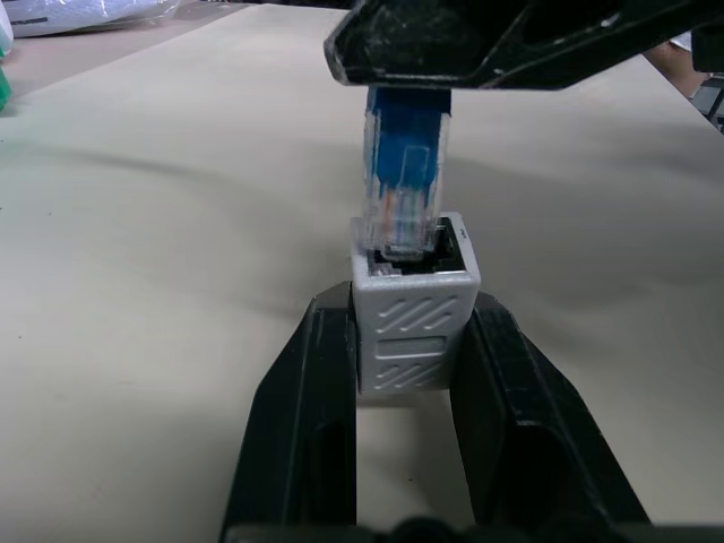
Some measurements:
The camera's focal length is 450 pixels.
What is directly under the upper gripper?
a clear plug with blue inside
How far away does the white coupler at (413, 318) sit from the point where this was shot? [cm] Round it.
8 centimeters
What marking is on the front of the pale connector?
raised diagonal stripes
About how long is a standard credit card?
A standard credit card is about 8.6 cm long.
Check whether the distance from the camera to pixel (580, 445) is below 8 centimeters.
yes
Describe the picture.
Black gripper fingers hold a small pale connector above a light tabletop while another black gripper holds a clear and blue cable plug at its opening.
